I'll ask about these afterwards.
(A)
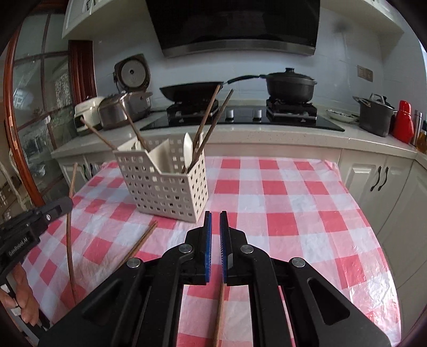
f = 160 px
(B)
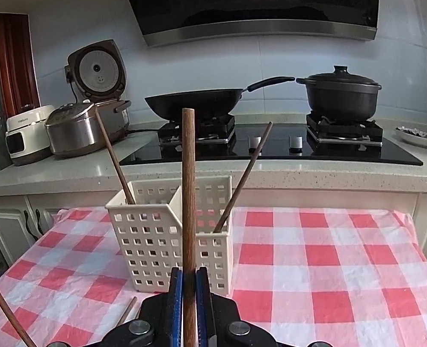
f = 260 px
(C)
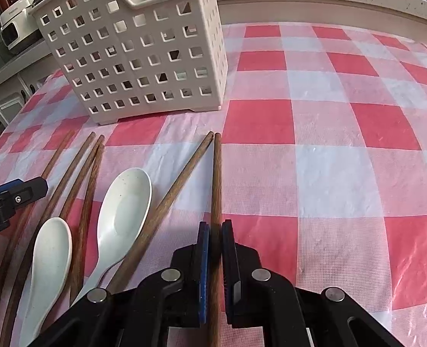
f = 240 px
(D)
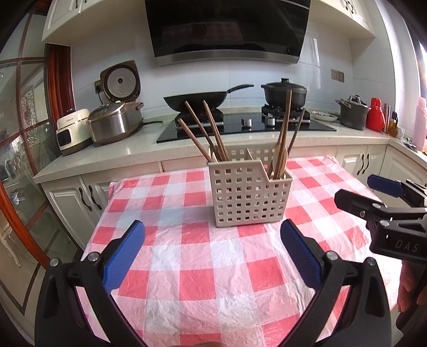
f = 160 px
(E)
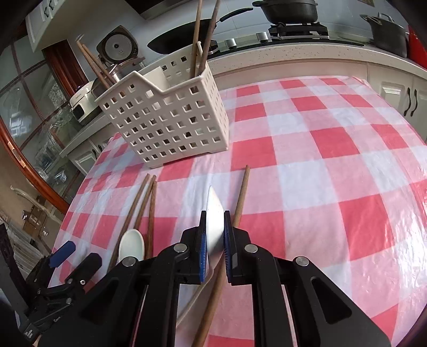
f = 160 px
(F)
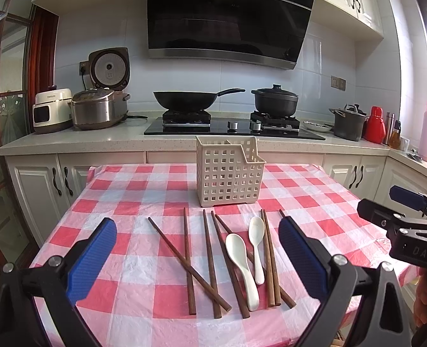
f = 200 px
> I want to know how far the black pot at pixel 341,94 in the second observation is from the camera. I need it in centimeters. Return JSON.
{"estimate_cm": 64.5}
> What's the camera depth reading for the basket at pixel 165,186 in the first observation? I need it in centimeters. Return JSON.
{"estimate_cm": 26.7}
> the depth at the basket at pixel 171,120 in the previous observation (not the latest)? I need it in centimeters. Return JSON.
{"estimate_cm": 19.2}
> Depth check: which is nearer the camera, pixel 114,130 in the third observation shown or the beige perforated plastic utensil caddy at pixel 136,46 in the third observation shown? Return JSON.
{"estimate": "beige perforated plastic utensil caddy at pixel 136,46 in the third observation shown"}
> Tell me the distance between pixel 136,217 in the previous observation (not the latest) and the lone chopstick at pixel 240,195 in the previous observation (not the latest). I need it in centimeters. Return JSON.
{"estimate_cm": 14.3}
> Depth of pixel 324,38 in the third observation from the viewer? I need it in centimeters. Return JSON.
{"estimate_cm": 28.0}
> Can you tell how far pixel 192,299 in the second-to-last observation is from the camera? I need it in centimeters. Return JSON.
{"estimate_cm": 11.2}
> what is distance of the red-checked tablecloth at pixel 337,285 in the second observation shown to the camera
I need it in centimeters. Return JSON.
{"estimate_cm": 33.1}
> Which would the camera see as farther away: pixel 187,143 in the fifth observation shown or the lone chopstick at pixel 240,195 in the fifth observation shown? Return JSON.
{"estimate": "pixel 187,143 in the fifth observation shown"}
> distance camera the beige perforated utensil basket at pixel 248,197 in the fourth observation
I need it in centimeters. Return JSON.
{"estimate_cm": 28.8}
